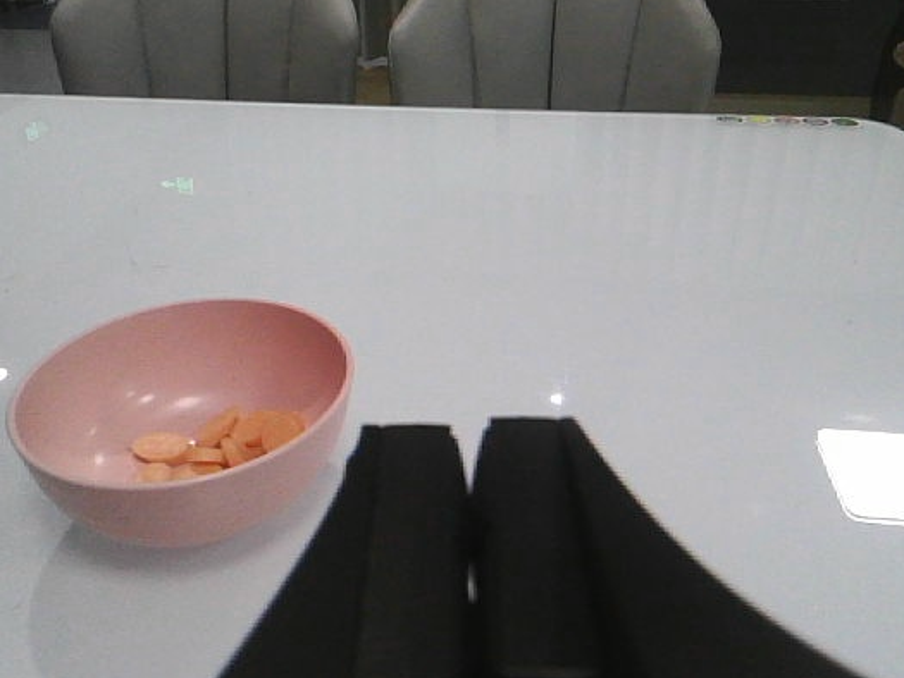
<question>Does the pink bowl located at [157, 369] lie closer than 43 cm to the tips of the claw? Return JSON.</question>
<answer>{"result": true}</answer>
